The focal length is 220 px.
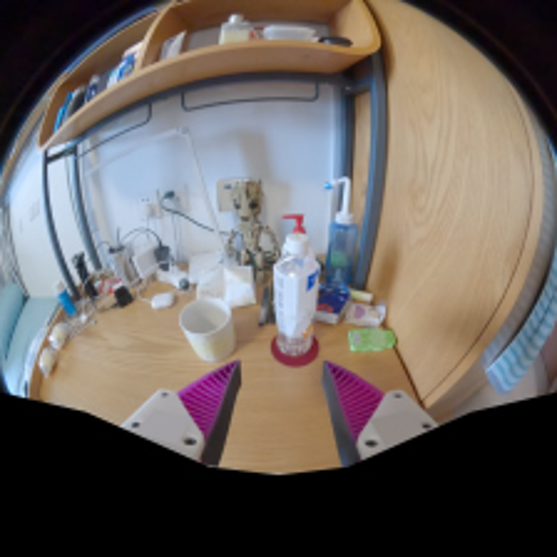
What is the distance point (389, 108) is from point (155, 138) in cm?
50.1

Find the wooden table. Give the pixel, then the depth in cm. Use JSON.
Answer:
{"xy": [113, 374], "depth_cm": 29.6}

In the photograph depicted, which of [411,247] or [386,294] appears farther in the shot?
[386,294]

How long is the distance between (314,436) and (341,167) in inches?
22.30

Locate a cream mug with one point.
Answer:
(207, 331)

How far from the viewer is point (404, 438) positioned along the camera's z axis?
0.176ft

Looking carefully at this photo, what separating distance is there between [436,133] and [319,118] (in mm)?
361

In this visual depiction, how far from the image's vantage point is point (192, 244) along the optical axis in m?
0.618

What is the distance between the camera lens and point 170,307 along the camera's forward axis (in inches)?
18.36

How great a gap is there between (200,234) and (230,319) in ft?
1.219

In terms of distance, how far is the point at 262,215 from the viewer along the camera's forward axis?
23.15 inches

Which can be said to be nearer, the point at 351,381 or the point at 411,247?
the point at 351,381

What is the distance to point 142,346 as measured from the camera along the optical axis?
1.193ft

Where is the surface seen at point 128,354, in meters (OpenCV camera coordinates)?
(-0.312, 0.159, 0.343)

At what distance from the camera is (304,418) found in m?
0.262

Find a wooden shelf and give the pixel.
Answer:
[237, 55]

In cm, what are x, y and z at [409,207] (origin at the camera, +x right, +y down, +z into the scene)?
(21.0, -11.3, 29.4)

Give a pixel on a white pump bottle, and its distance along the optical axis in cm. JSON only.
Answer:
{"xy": [294, 292], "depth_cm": 28.3}

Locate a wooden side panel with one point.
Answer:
(461, 200)

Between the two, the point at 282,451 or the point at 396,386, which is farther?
the point at 396,386

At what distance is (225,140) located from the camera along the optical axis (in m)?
0.465

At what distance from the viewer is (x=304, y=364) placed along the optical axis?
1.126 ft

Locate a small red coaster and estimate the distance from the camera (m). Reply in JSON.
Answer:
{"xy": [294, 361], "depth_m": 0.348}
